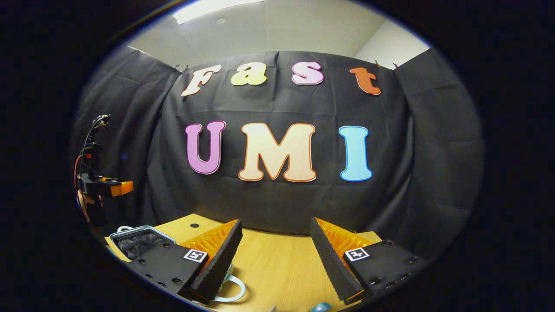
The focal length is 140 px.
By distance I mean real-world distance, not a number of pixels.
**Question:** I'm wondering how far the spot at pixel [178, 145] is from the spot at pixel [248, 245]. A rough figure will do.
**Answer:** 75 centimeters

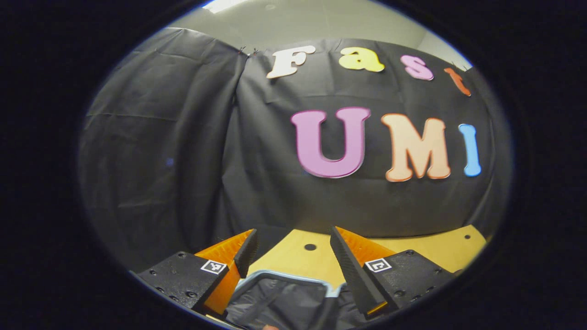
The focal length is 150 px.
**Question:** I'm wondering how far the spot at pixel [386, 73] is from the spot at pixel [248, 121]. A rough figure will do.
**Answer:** 70 centimeters

